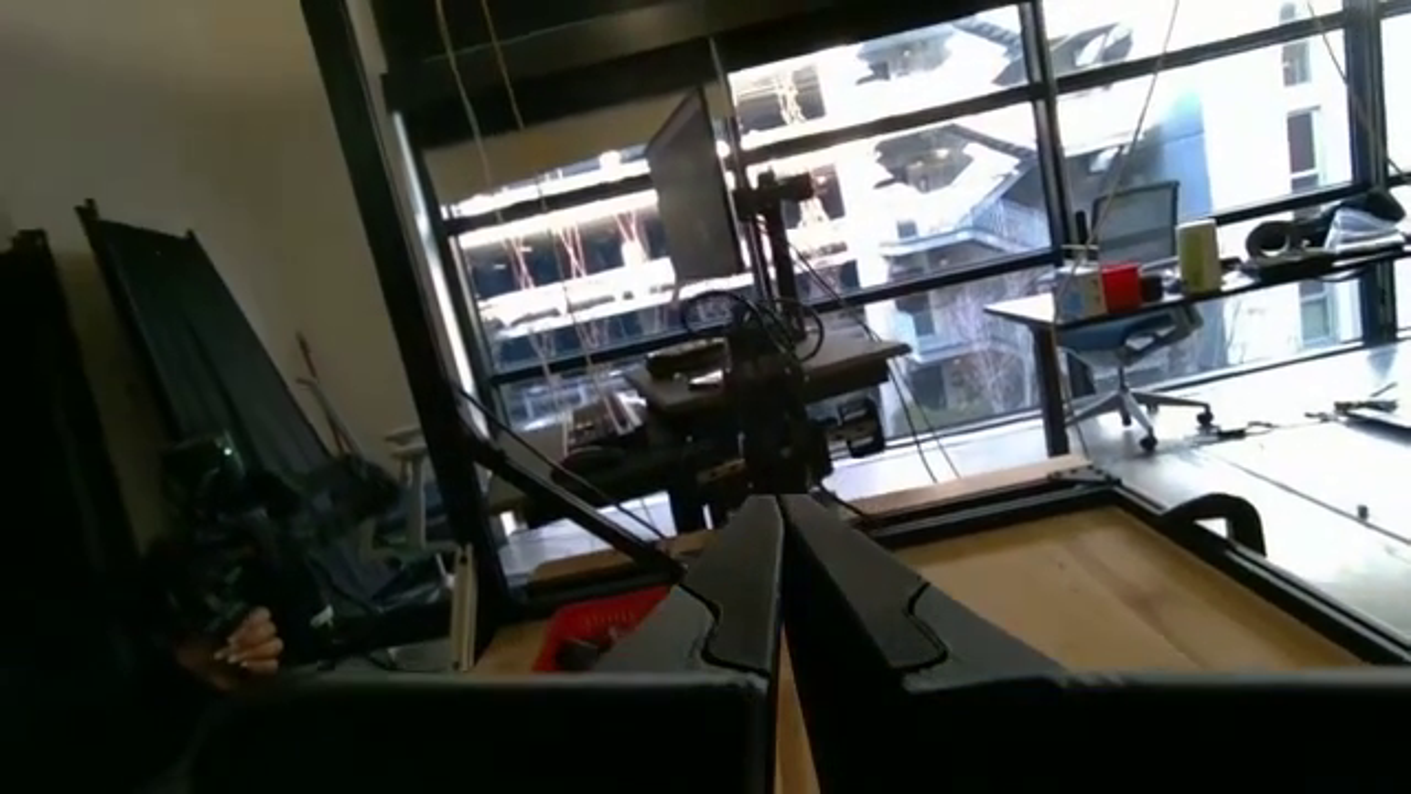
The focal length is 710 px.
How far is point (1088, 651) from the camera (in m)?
0.56
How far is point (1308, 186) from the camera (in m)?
3.50
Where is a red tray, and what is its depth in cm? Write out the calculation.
Location: (589, 618)
Endpoints: (541, 648), (658, 586)
Span in pixels = √((658 − 541)² + (648 − 586)²) = 132 px
Actual span ≈ 12.8 cm
Distance = focal length × actual span / span in pixels = 710 × 12.8 / 132 = 68.8 cm
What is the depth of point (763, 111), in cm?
355.8
